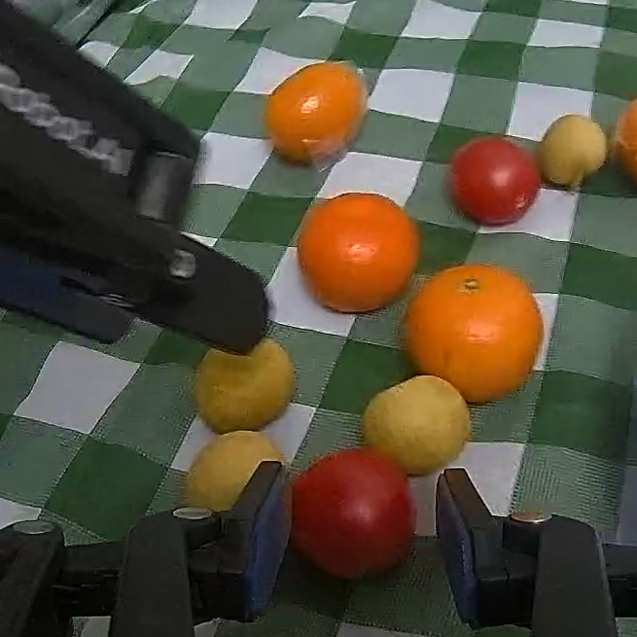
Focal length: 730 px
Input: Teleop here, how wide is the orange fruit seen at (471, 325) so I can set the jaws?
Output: ~38 mm
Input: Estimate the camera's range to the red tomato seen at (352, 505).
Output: ~157 mm
